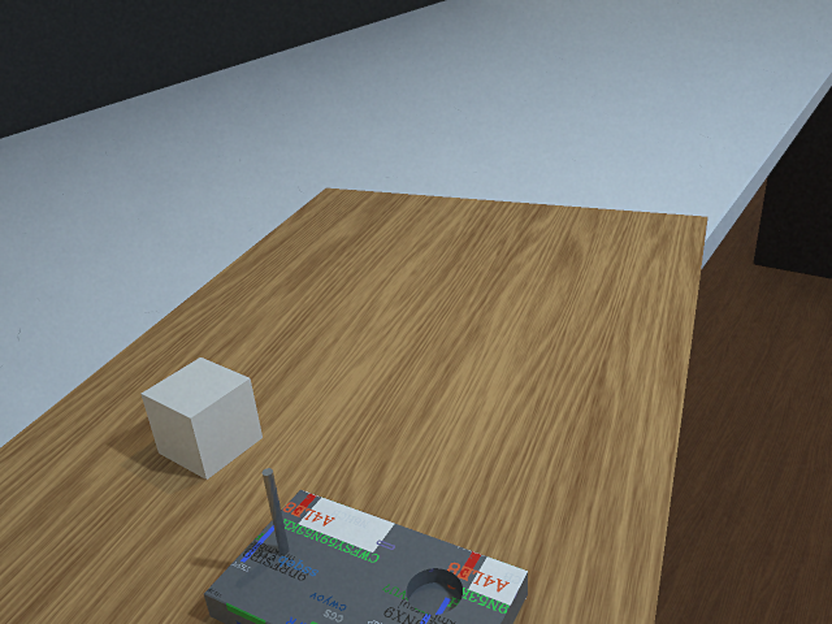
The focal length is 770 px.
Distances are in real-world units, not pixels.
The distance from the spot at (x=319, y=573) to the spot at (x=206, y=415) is 10.3 cm.
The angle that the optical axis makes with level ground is 30°.
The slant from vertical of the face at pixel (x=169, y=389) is 90°.
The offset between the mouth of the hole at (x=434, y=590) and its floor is 0.8 cm.
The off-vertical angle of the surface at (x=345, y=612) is 90°.
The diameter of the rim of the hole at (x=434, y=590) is 2.2 cm.
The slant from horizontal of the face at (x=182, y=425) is 90°.
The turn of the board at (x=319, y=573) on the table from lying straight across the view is 29°.
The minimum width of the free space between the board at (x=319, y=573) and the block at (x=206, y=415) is 5.6 cm.
